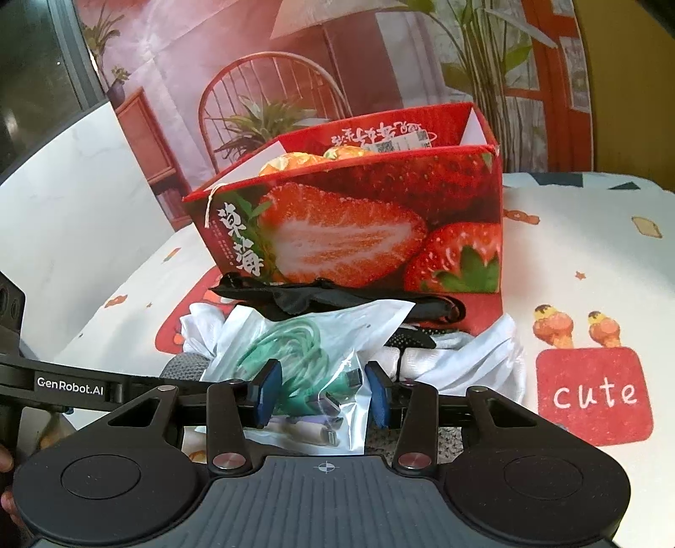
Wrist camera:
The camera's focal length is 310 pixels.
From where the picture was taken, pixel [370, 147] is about 41.6 cm away.
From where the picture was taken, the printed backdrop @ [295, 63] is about 53.0 cm away.
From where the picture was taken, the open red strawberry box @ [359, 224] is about 25.2 cm away.
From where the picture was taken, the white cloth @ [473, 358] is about 16.3 cm away.
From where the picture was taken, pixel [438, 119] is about 35.0 cm away.
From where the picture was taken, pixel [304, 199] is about 25.4 cm away.
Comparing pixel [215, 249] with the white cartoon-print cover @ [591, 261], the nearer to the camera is the white cartoon-print cover @ [591, 261].
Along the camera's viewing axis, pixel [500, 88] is 42.1 cm out.
